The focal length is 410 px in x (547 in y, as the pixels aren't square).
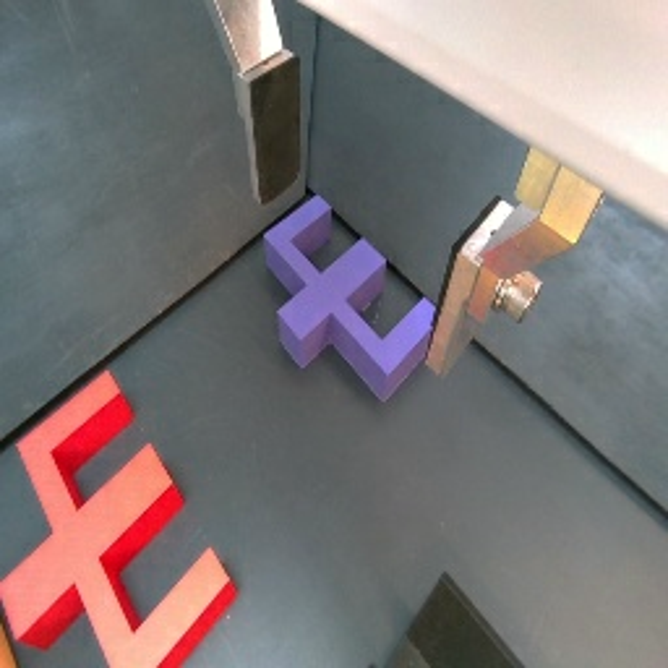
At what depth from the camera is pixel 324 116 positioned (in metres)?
0.433

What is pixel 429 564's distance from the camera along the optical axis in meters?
0.274

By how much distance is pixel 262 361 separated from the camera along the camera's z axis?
13.73 inches

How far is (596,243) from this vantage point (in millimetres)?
306

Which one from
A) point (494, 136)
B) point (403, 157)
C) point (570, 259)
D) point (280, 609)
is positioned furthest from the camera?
point (403, 157)

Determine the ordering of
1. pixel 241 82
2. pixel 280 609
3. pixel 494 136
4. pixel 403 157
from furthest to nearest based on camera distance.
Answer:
pixel 403 157 → pixel 494 136 → pixel 280 609 → pixel 241 82

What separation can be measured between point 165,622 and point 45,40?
32.4 centimetres

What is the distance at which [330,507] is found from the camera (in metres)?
0.292

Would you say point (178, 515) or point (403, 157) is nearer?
point (178, 515)

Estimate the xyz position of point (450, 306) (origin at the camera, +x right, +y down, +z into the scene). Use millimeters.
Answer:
(38, -7, 127)

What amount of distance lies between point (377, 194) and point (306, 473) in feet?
0.706

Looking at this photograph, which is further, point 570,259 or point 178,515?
point 570,259

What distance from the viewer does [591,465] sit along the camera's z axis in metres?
0.307

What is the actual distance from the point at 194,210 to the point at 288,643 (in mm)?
277

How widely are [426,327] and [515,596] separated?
15.3cm

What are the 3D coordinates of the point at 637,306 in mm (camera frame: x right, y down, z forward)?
(226, -16, 293)

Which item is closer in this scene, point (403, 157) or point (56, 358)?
point (56, 358)

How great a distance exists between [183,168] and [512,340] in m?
0.306

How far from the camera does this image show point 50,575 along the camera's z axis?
0.790ft

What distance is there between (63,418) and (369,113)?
1.094 feet

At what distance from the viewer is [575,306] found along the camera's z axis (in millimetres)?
313

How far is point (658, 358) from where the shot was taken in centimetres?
28.6

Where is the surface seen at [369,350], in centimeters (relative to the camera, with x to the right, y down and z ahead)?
(3.3, 0.8, 31.8)
